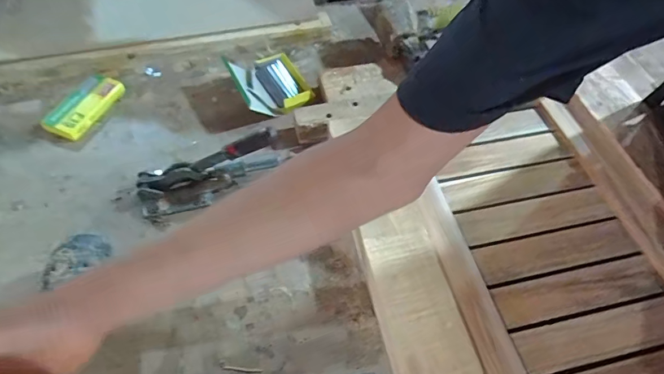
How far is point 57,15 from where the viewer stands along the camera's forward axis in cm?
79.2

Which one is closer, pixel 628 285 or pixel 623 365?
pixel 623 365

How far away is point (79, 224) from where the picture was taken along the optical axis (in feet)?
1.826

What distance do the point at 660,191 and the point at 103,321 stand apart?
0.645 meters

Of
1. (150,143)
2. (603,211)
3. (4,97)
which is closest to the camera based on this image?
(603,211)

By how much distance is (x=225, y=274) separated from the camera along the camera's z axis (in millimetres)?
337

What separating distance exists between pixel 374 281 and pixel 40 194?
476mm

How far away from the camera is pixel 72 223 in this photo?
0.557 meters

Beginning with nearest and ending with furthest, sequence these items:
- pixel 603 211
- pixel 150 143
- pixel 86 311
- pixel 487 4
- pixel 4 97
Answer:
pixel 487 4 → pixel 86 311 → pixel 603 211 → pixel 150 143 → pixel 4 97

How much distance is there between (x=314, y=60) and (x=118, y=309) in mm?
552

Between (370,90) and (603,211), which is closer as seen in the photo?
(603,211)

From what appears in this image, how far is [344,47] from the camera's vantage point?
2.516 feet

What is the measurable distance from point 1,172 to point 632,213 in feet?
2.827

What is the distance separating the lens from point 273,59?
73.0cm

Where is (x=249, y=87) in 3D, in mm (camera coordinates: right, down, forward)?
(-133, -159, 668)

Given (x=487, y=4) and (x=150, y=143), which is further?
(x=150, y=143)

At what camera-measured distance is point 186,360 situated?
1.485 feet

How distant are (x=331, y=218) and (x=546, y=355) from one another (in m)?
0.292

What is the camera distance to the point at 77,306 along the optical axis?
1.021ft

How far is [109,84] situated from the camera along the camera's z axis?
0.666 metres

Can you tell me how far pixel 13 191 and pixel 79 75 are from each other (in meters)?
0.229

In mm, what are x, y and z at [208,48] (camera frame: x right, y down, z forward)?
(-213, -238, 714)

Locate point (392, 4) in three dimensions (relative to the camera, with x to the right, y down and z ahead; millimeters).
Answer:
(101, -304, 693)
